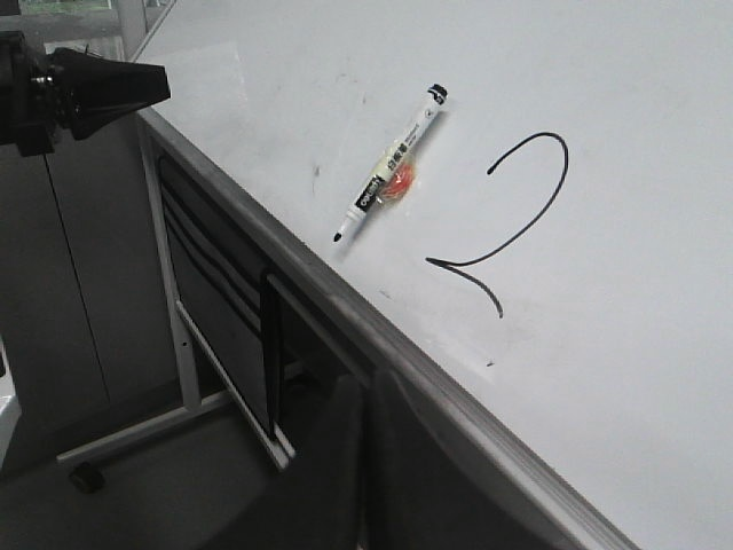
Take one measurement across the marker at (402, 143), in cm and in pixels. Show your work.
Real span: about 13.6 cm
Endpoints: (335, 241), (442, 87)
Span in the image = sqrt((442 - 335)^2 + (241 - 87)^2) = 188 px
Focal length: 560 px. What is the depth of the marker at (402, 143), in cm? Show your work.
Depth = focal length * real span / span in the image = 560 * 13.6 / 188 = 40.5 cm
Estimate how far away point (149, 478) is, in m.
1.312
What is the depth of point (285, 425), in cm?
80.4
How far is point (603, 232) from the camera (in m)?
0.316
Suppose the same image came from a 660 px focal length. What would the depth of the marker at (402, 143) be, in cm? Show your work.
Depth = focal length * real span / span in the image = 660 * 13.6 / 188 = 47.7 cm
